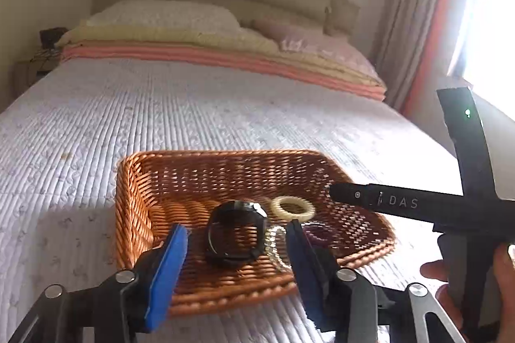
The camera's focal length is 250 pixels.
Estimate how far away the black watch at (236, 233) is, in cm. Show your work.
Actual span ≈ 6.2 cm
Edge pixels: (235, 266), (238, 200)
Span in the image = sqrt((238 - 235)^2 + (266 - 200)^2) = 66 px
Depth = focal length * actual span / span in the image = 250 * 6.2 / 66 = 23.5 cm
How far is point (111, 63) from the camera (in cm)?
78.3
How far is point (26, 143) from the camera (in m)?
0.321
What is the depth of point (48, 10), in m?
1.129
